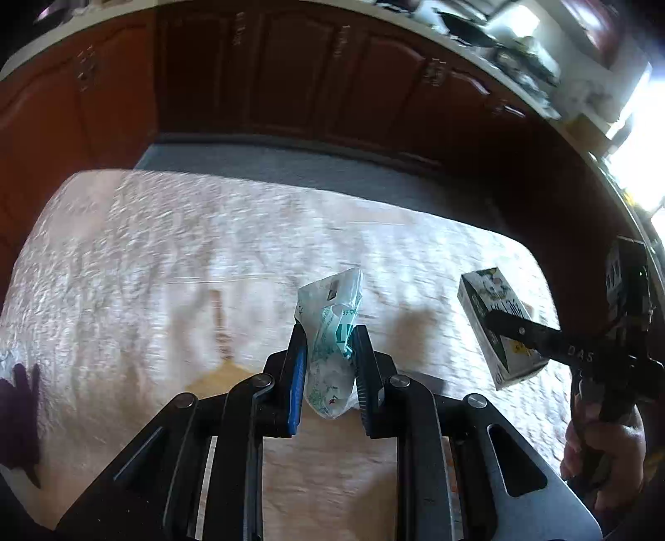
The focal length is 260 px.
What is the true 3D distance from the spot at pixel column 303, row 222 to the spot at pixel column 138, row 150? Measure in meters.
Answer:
0.983
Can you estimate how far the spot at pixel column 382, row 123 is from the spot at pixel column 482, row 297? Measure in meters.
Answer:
1.085
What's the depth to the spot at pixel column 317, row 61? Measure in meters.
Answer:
0.724
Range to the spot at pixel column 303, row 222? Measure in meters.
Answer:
0.260
